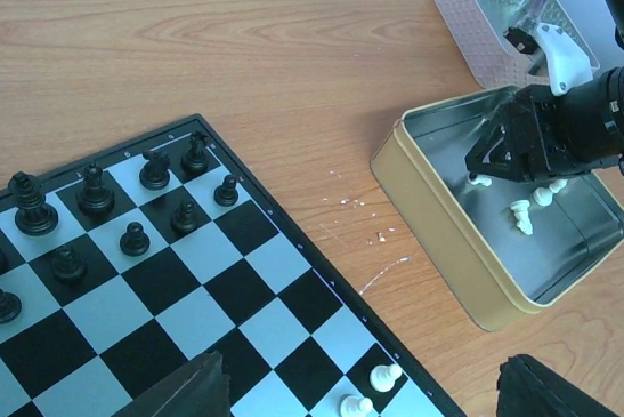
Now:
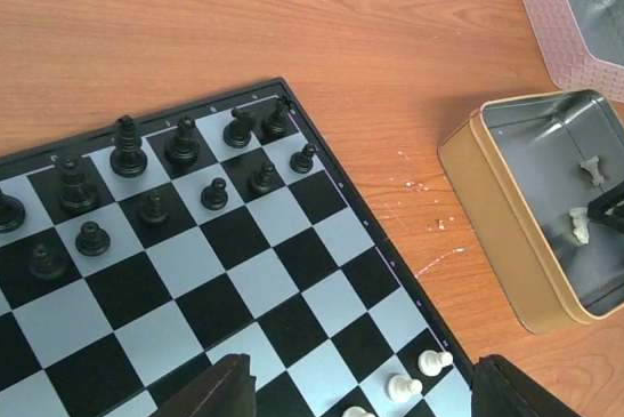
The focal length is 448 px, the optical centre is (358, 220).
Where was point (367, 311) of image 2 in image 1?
[311, 335]
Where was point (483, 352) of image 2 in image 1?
[441, 358]
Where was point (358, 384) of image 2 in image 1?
[309, 412]
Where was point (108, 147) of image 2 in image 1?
[13, 208]
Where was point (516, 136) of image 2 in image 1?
[451, 141]
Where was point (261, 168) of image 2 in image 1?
[180, 206]
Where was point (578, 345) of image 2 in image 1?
[537, 336]
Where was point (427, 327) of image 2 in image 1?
[375, 342]
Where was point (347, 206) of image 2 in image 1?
[279, 232]
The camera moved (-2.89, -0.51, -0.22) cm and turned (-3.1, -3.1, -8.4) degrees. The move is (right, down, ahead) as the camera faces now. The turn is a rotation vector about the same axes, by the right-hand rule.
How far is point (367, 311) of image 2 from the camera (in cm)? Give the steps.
Match in image 1: (311, 335)
Lens distortion: small
Without the rotation = (311, 335) rotated by (3.1, 3.1, 8.4) degrees = (321, 303)
Parallax in x = 321 - 367 = -46 px
Pixels from centre = 321 - 358 = -37 px
Depth = (focal length * move right - pixels from centre * move ahead) / parallax = (448 * (-2.89) - (-37) * (-0.22)) / (-46) = (-1294.72 - 8.14) / (-46) = -1302.86 / (-46) = 28.3 cm
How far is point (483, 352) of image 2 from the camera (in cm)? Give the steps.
Match in image 1: (441, 358)
Lens distortion: small
Without the rotation = (441, 358) rotated by (3.1, 3.1, 8.4) degrees = (445, 345)
Parallax in x = 445 - 483 = -38 px
Pixels from centre = 445 - 358 = 87 px
Depth = (focal length * move right - pixels from centre * move ahead) / parallax = (448 * (-2.89) - 87 * (-0.22)) / (-38) = (-1294.72 - (-19.14)) / (-38) = -1275.58 / (-38) = 33.6 cm
